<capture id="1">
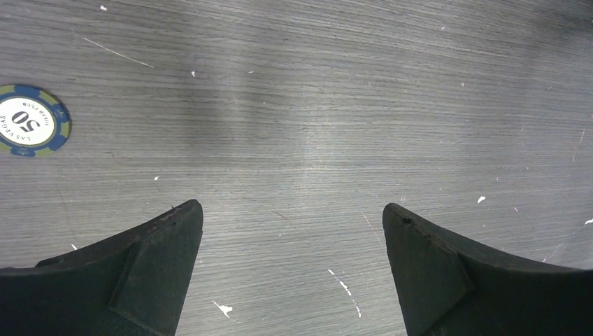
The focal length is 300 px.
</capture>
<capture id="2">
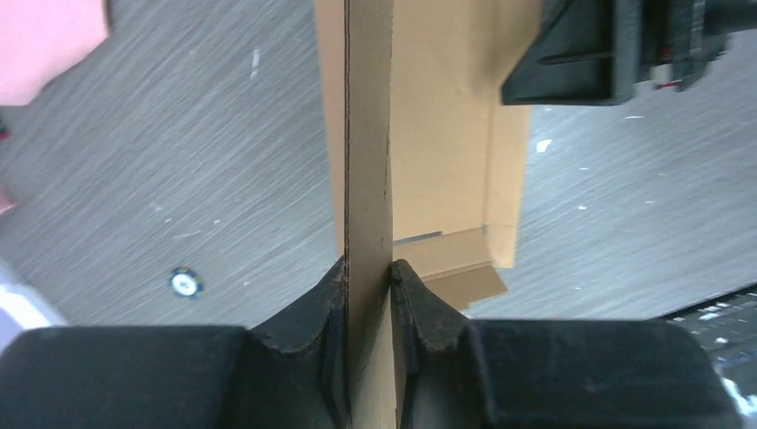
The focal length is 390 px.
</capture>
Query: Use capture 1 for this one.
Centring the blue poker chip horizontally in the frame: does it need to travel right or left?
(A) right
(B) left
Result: A
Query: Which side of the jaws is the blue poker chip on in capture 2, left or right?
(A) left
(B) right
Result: A
